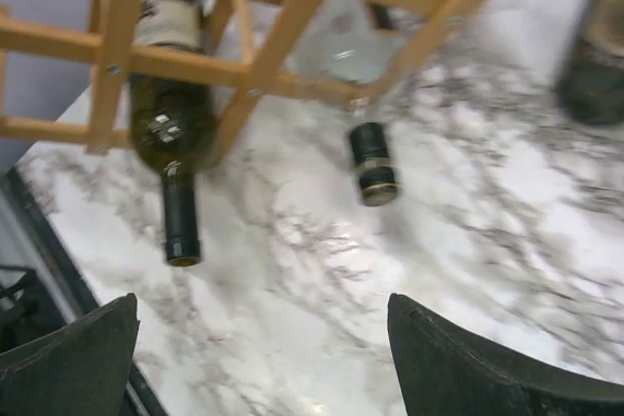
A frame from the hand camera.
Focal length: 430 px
Prompt: I'm aiming for the black cap at [183, 247]: left or right from here? Answer in JSON.
Response: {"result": "left"}

Prompt: Is it a move to the right to line the TCP up with the dark green wine bottle at [591, 83]? Answer in JSON.
Response: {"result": true}

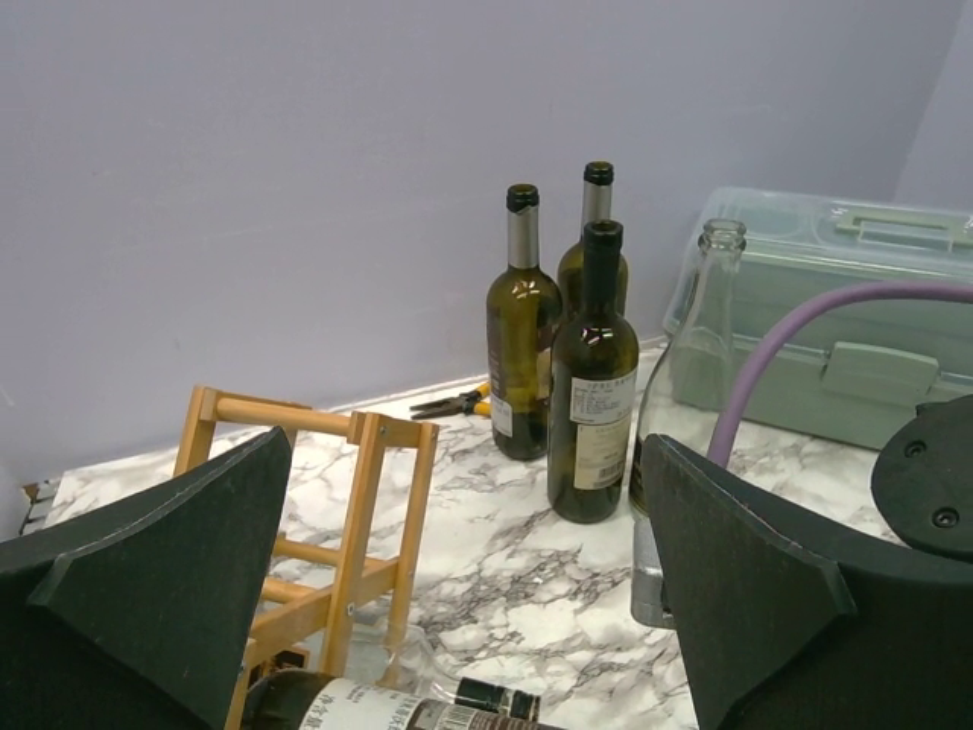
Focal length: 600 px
Prompt: I'm aiming for the black cap at [522, 196]: left or right from here? Answer in JSON.
Response: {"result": "right"}

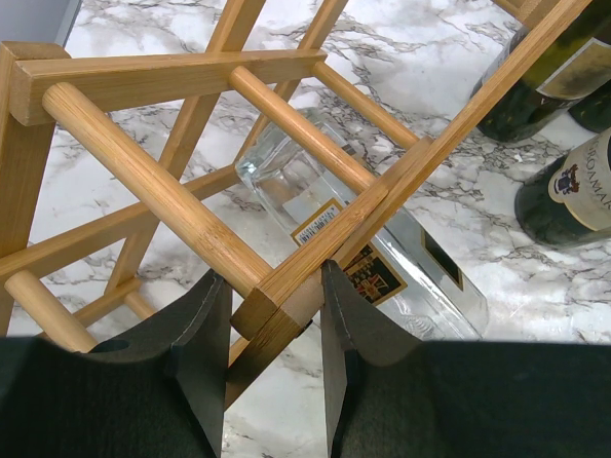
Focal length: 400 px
Prompt: I'm aiming for the dark green wine bottle at [597, 113]: left or right from here? Answer in JSON.
Response: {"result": "right"}

